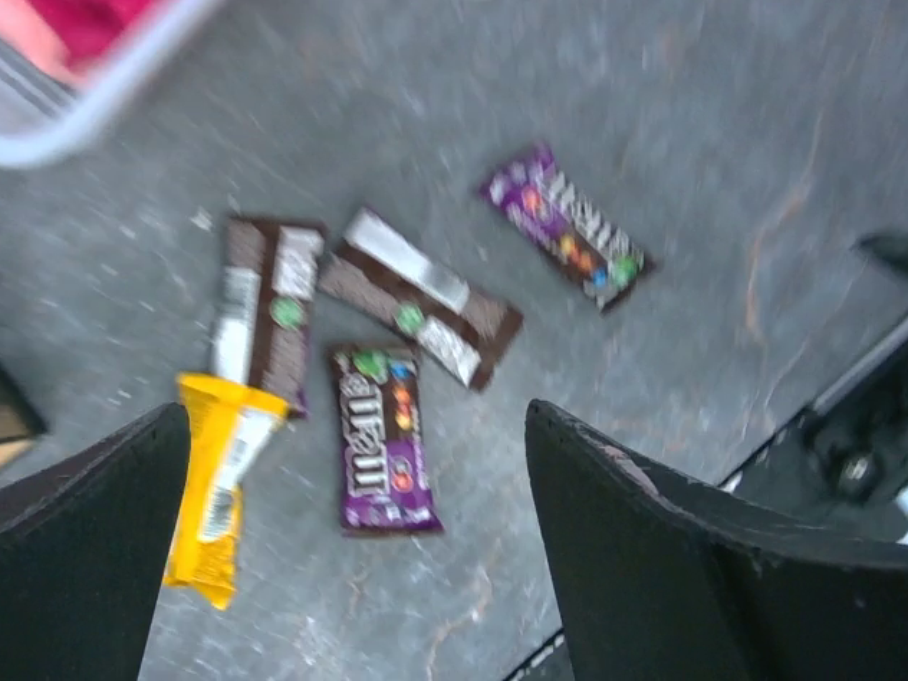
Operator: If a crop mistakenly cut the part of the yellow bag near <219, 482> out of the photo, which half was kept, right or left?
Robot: right
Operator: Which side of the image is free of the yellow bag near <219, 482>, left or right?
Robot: right
